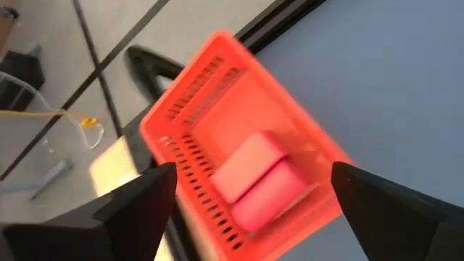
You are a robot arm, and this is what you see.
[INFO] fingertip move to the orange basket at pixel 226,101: Left 18 mm / up 5 mm / forward 134 mm
